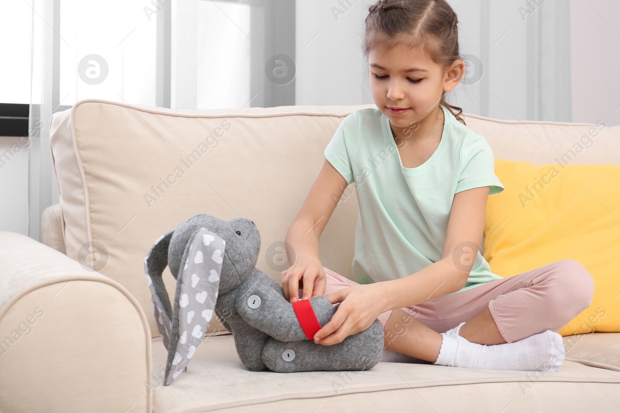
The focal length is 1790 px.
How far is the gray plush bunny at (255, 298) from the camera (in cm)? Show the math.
Opposite edges: (157, 323), (381, 323)
True size: about 34.4 cm
Apparent size = 381 - 157 = 224 px
Depth = focal length * true size / apparent size = 1790 * 34.4 / 224 = 274.9 cm
